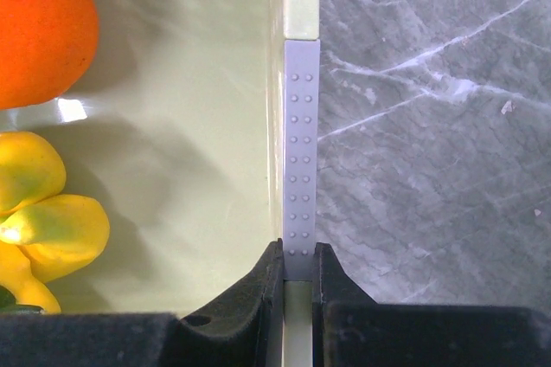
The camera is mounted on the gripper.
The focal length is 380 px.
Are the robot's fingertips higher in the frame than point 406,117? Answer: No.
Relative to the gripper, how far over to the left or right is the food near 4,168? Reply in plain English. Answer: The left-right offset of the food near 4,168 with respect to the end effector is 131 mm to the left.
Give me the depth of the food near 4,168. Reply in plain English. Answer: The camera depth at the food near 4,168 is 162 mm.
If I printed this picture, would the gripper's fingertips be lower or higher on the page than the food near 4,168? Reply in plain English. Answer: The gripper's fingertips are lower in the picture.
